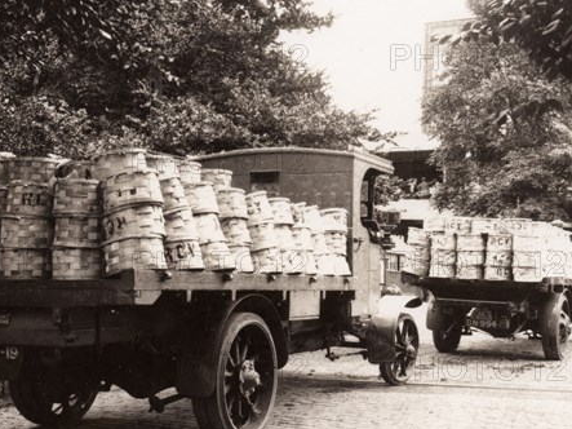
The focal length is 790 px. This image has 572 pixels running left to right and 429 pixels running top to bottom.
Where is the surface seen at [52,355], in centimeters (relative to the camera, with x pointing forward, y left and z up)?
(519, 155, -94)

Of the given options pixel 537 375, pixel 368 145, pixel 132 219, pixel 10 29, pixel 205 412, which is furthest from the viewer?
pixel 368 145

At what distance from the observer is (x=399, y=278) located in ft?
44.5

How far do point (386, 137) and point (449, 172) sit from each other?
1056 centimetres

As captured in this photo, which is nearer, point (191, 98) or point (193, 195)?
point (193, 195)

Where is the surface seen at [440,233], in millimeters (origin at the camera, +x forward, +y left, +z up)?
(11918, -2315, -280)

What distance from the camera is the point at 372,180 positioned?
8.93 metres

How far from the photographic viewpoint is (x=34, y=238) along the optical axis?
497 centimetres

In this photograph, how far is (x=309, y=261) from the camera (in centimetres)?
692

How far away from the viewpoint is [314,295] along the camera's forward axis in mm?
7440

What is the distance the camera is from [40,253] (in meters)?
5.00

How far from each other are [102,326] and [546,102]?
11.2 ft

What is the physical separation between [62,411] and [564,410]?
482 centimetres

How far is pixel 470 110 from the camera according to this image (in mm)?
24181

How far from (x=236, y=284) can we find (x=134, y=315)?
782 mm

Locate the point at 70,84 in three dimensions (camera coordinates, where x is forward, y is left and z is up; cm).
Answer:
(1509, 416, 250)

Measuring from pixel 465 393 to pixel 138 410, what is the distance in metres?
3.60

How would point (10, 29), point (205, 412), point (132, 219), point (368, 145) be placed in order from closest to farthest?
point (132, 219)
point (205, 412)
point (10, 29)
point (368, 145)

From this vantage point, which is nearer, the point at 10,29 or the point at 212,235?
the point at 212,235

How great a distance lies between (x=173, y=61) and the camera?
12775 millimetres

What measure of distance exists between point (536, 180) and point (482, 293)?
12.2 meters

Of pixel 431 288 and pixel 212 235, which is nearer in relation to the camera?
pixel 212 235

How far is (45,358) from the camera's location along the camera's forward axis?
5.23 m
